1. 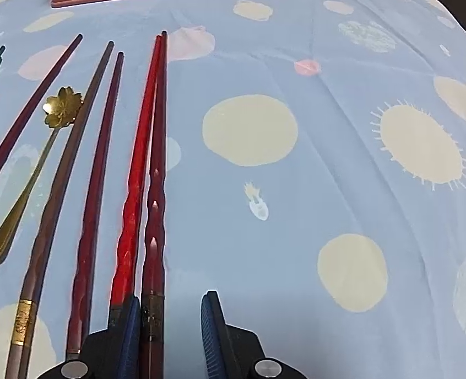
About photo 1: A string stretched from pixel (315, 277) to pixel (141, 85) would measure 15 cm.
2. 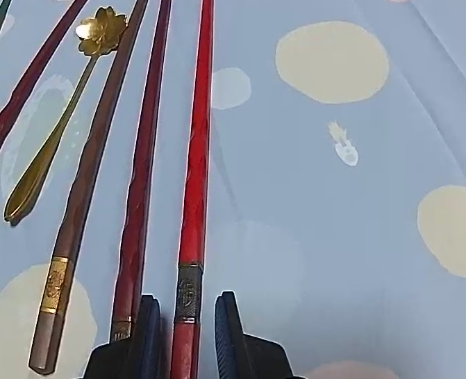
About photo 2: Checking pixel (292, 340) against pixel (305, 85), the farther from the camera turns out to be pixel (305, 85).
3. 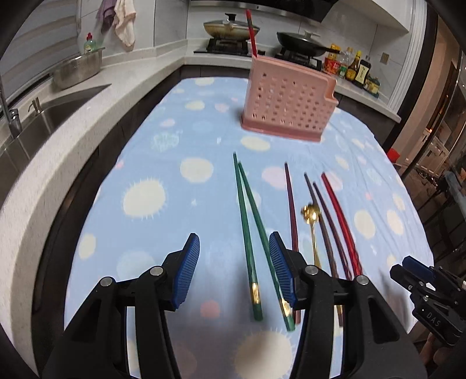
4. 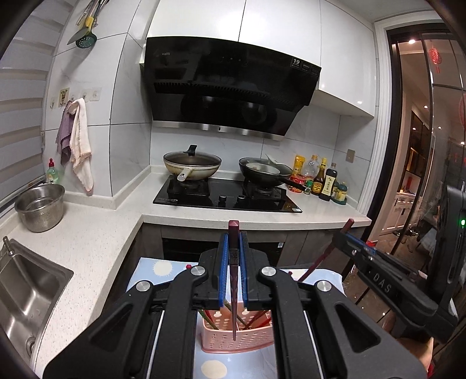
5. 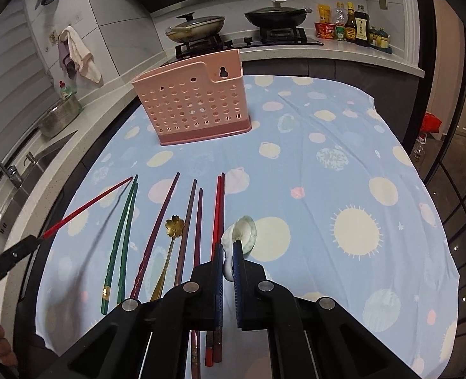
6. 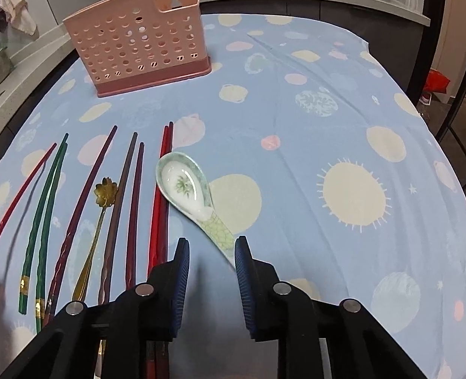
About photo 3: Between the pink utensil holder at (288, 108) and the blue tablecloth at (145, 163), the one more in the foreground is the blue tablecloth.
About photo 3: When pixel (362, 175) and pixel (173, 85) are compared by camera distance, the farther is pixel (173, 85).
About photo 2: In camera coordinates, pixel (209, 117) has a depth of 17 cm.
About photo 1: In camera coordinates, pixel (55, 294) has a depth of 12 cm.
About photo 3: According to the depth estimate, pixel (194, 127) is 32 cm from the camera.
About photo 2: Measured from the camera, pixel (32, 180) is 16 cm away.
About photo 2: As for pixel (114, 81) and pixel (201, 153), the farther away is pixel (114, 81).
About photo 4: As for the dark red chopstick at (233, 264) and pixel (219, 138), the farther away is pixel (219, 138).
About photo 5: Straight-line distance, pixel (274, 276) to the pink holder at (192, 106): 28 cm.
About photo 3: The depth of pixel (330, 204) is 25 cm.
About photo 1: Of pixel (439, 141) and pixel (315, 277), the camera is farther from pixel (439, 141).
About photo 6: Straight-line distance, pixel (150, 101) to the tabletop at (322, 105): 21 cm.
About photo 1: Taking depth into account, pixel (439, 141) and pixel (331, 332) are 14 cm apart.
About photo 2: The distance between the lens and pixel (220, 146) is 16 cm.
